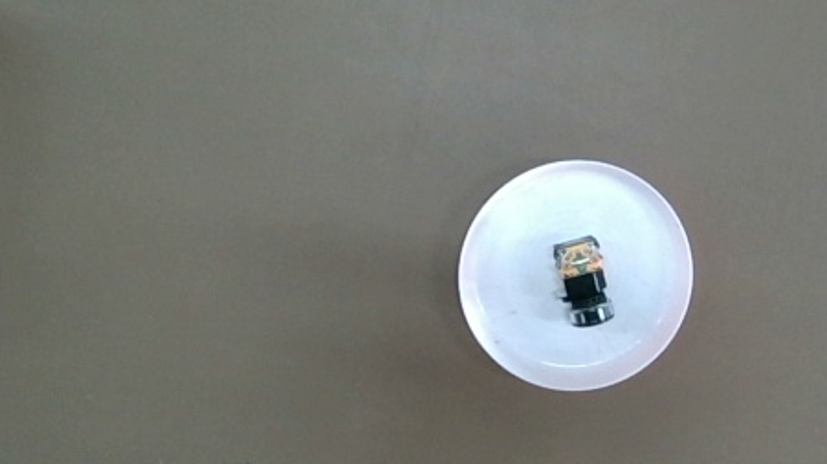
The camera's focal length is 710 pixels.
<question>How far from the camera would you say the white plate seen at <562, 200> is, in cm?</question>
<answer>56.1</answer>
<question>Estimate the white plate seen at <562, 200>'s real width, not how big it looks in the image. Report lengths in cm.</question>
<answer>18.3</answer>
